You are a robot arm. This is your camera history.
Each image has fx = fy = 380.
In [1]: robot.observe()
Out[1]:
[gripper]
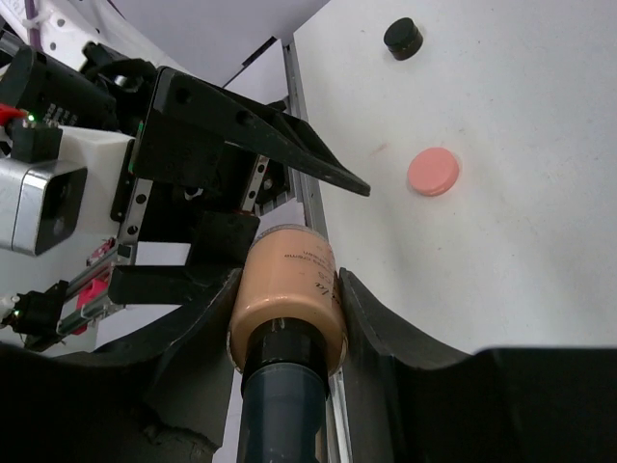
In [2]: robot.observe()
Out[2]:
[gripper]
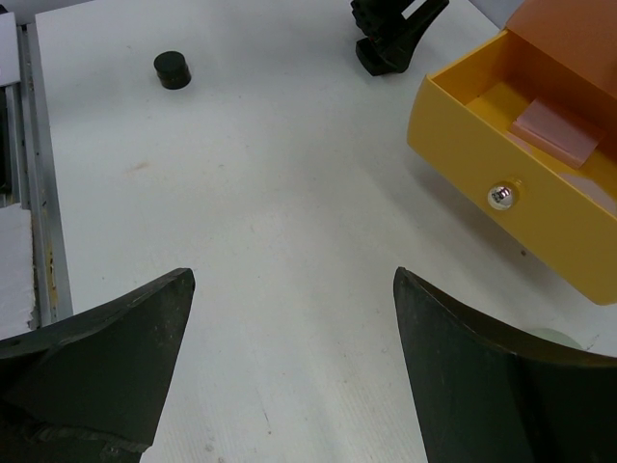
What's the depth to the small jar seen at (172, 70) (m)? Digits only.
0.531
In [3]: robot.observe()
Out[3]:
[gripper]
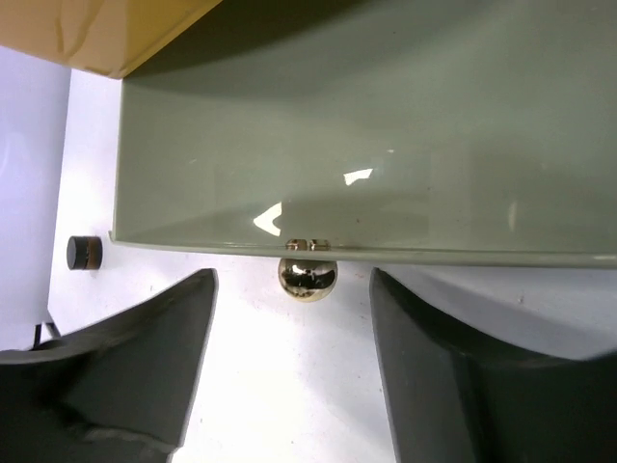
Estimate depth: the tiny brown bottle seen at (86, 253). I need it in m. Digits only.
0.490
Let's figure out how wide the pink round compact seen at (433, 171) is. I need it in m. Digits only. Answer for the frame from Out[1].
0.058
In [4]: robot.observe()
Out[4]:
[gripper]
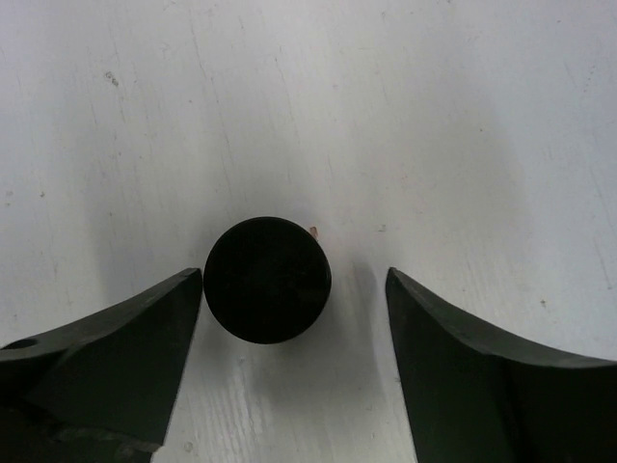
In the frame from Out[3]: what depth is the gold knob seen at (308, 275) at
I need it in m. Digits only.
0.140
